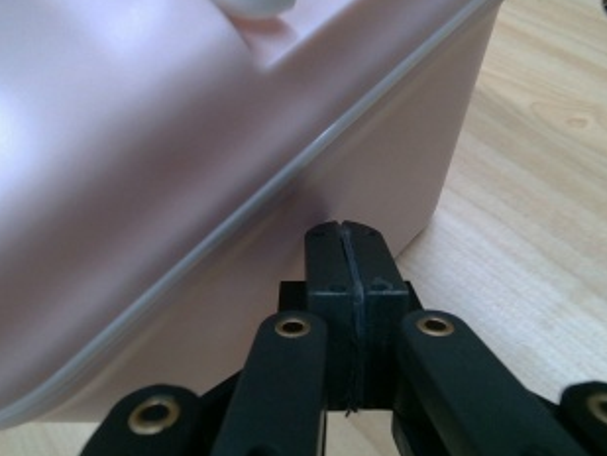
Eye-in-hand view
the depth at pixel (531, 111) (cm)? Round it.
22 centimeters
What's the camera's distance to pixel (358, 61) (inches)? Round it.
3 inches
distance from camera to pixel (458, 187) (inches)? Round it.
8 inches
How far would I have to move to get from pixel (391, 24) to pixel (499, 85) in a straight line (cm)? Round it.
18 centimeters
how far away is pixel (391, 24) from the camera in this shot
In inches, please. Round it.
3 inches
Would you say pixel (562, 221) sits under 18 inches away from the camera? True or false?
true
